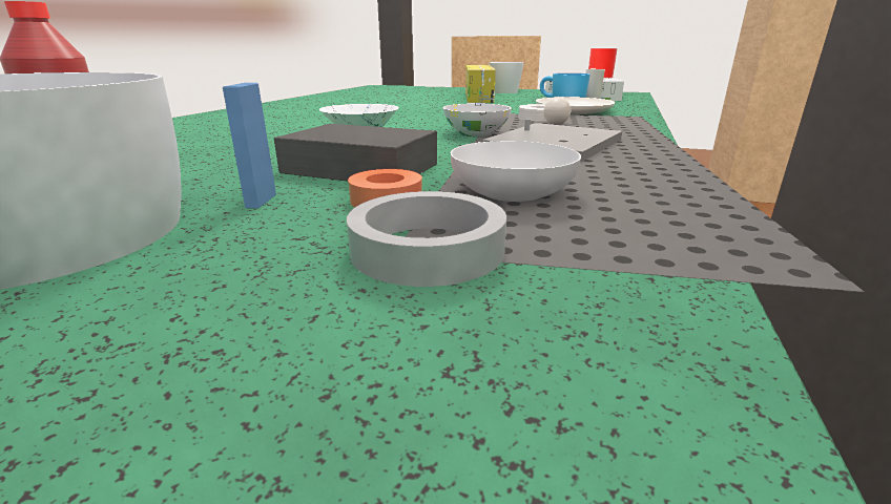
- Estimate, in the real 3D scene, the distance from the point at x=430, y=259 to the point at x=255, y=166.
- Roughly 19.9cm
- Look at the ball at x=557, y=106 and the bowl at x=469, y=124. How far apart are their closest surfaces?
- Roughly 8.7cm
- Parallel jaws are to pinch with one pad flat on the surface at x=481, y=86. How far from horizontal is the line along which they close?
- Roughly 0°
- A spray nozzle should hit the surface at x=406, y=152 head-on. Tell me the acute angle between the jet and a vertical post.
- Roughly 90°
